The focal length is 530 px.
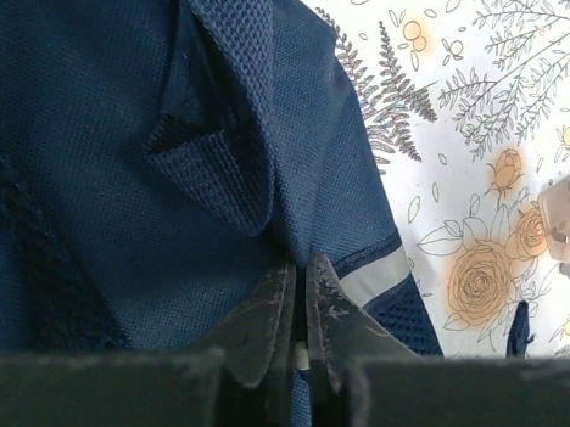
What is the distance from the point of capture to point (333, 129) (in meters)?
0.165

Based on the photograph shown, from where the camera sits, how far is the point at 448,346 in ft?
0.829

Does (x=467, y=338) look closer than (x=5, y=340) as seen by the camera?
No

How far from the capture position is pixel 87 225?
0.506 ft

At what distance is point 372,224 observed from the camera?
168 mm

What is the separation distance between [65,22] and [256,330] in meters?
0.106

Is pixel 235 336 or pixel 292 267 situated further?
pixel 292 267

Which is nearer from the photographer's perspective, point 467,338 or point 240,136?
point 240,136

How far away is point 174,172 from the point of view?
14.6 cm

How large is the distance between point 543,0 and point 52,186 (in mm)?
226

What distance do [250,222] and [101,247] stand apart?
4.6cm

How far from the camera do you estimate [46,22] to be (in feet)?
0.473

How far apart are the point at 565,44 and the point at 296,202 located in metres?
0.187

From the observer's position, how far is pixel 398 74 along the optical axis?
8.48 inches

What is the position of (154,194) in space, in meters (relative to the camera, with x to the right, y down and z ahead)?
(-0.038, -0.006, 0.153)

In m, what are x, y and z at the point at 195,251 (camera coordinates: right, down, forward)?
(-0.026, 0.011, 0.157)

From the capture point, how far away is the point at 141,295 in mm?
159

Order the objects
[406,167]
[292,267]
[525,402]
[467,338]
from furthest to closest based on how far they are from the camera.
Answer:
[467,338], [406,167], [292,267], [525,402]

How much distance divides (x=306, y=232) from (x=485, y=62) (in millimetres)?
141

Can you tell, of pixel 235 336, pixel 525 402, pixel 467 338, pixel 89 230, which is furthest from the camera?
pixel 467 338

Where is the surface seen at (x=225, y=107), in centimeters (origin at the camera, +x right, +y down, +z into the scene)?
(-1.6, -2.9, 14.5)

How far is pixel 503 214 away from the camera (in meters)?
0.251
